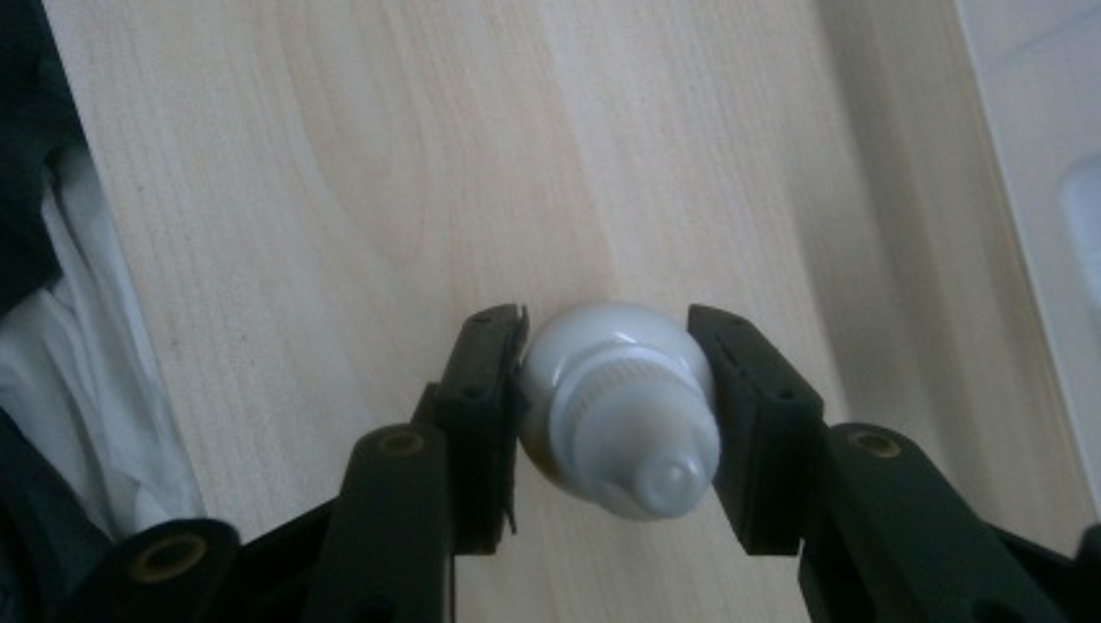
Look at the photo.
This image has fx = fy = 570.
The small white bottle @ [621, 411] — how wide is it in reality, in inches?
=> 1.1 in.
